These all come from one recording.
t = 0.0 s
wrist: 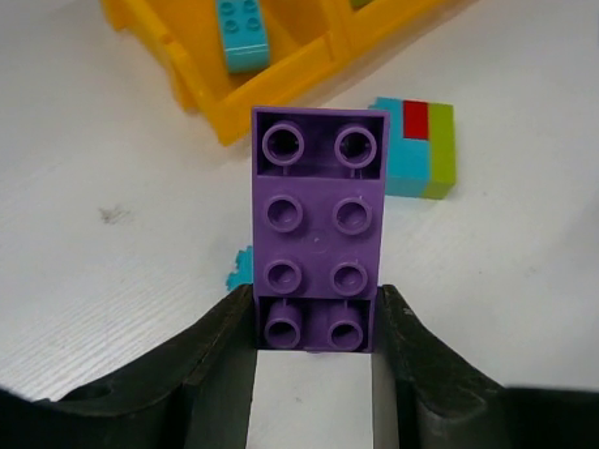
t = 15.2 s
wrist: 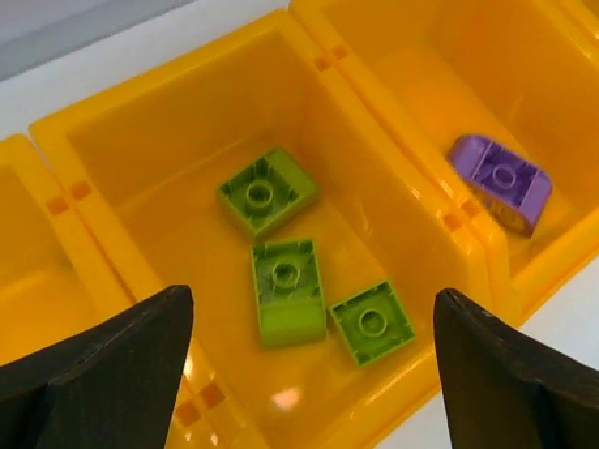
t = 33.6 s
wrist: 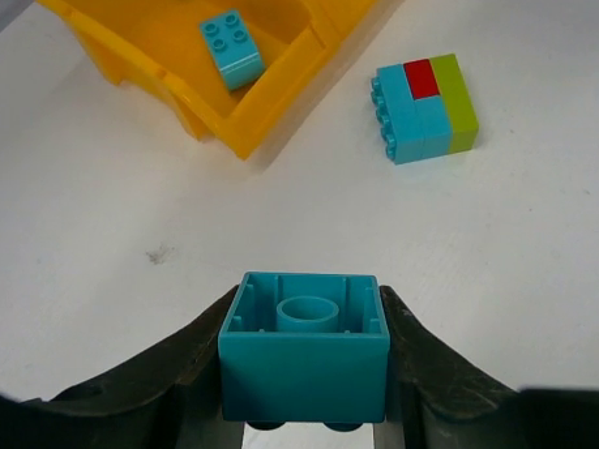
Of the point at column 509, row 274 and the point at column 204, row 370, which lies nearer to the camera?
The point at column 204, row 370.
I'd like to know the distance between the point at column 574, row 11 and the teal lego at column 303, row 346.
42.3 centimetres.
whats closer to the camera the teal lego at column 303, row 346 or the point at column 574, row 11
The teal lego at column 303, row 346.
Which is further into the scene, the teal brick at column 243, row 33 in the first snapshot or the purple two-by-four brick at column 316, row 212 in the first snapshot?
The teal brick.
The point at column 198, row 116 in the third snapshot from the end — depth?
38.8 centimetres.
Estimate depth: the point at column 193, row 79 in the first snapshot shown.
32.2 centimetres.
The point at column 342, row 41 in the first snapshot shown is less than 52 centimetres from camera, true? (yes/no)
Yes.
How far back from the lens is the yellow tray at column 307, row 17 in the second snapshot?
22.3 centimetres.
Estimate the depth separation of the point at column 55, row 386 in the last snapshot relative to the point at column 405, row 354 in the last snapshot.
24.8 centimetres.
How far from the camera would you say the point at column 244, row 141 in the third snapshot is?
35.3 centimetres.
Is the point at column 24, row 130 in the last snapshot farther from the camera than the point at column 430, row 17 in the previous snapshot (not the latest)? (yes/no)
Yes.
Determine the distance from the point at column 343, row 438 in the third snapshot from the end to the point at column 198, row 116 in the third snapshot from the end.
25.0 centimetres.
